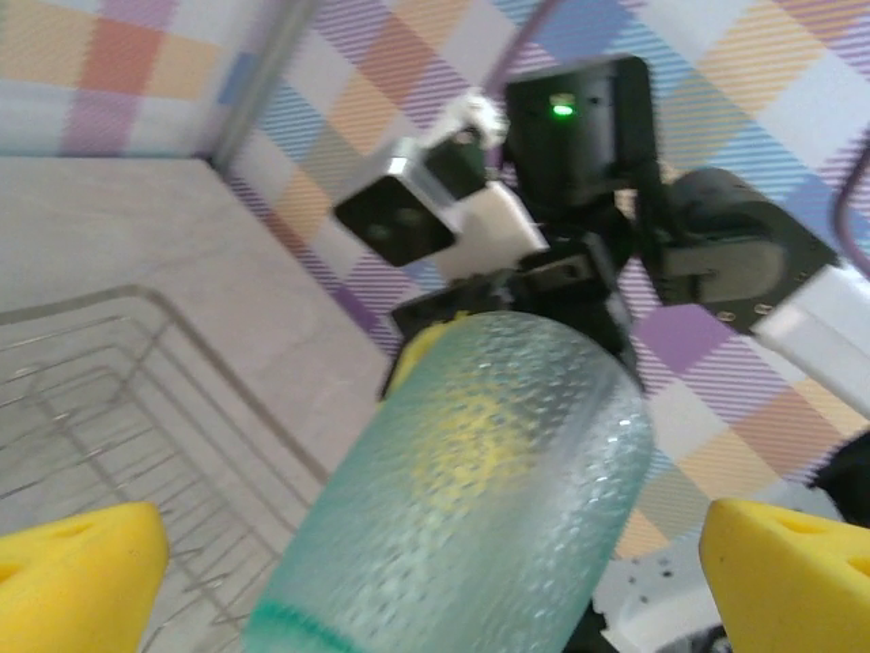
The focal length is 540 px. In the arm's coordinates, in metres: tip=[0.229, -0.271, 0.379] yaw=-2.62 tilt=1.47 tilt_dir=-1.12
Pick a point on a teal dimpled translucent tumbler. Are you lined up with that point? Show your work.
Teal dimpled translucent tumbler: at (464, 531)
Going straight down, the gripper lands at: (385, 571)
Error right in the picture ≈ 0.011 m
Error up in the picture ≈ 0.007 m
Picture right, in the arm's axes = (cos(yaw), sin(yaw)) = (cos(-2.62), sin(-2.62)) = (-0.867, -0.498)
Picture up, in the arm's axes = (-sin(yaw), cos(yaw)) = (0.498, -0.867)
Move = error right × picture right + error up × picture up = 0.011 × (-0.867, -0.498) + 0.007 × (0.498, -0.867) = (-0.006, -0.012) m
New position = tip + move = (0.229, -0.271) + (-0.006, -0.012) = (0.223, -0.283) m
Distance to move = √((-0.006)² + (-0.012)²) = 0.013 m
Lined up (within 0.02 m)? 0.013 < 0.02, so yes
